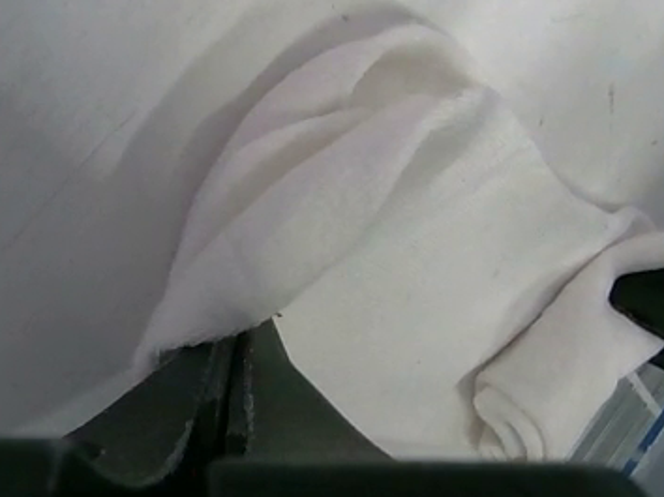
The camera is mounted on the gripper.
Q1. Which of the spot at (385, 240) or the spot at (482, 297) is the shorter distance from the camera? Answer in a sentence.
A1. Of the two, the spot at (385, 240) and the spot at (482, 297), the one nearest the camera is the spot at (385, 240).

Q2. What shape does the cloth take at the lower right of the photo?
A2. It is folded over into a loose roll.

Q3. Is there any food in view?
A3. No, there isn't any.

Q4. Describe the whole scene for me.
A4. A piece of soft white cloth lies folded and bunched up on a pale surface that has a few scuffs and specks. Dark gripper parts show along the bottom, and another dark object pokes in at the right edge. A bit of grey and blue is visible in the lower right corner.

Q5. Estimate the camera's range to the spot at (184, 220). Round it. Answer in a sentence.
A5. From where the picture was taken, the spot at (184, 220) is about 0.14 metres away.

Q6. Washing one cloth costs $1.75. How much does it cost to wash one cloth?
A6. It costs $1.75 to wash one cloth.

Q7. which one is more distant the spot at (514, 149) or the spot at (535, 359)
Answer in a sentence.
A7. Between the spot at (535, 359) and the spot at (514, 149), the one that lies farther from the camera is the spot at (535, 359).

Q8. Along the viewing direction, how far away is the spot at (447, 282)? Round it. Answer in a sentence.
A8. From where the picture was taken, the spot at (447, 282) is about 0.20 metres away.

